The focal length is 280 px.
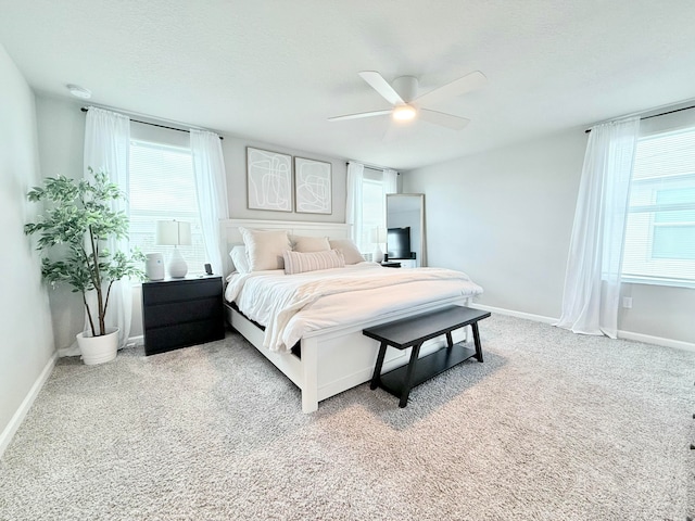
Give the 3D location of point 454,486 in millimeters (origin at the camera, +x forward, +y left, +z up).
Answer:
(1305, -495, -1049)

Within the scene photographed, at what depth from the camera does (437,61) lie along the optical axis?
2.08 metres

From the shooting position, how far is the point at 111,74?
224cm

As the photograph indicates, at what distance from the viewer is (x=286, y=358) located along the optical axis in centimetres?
210

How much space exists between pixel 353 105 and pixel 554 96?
1881 mm

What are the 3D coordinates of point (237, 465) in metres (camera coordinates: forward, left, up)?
(1.43, 0.56, -1.04)

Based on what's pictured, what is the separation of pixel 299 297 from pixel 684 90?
3.87m

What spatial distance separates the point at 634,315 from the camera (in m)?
3.18

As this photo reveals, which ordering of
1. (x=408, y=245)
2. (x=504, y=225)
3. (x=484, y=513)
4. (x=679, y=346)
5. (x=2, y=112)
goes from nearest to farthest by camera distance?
1. (x=484, y=513)
2. (x=2, y=112)
3. (x=679, y=346)
4. (x=504, y=225)
5. (x=408, y=245)

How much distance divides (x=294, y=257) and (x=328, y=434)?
6.12ft

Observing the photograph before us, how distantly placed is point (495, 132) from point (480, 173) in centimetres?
90

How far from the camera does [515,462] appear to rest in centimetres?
145

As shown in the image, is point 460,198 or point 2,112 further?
point 460,198

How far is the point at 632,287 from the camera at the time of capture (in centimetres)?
319

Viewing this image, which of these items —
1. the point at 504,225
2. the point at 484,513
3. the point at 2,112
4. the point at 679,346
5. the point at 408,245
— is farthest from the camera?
the point at 408,245

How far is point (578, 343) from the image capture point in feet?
10.1

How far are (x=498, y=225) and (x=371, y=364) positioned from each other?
3.24m

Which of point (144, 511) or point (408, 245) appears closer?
point (144, 511)

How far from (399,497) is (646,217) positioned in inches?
153

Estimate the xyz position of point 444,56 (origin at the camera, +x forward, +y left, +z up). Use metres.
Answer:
(2.03, -0.70, 1.47)

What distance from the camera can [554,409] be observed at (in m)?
1.89

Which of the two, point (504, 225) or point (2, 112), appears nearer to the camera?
point (2, 112)

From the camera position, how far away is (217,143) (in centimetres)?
343
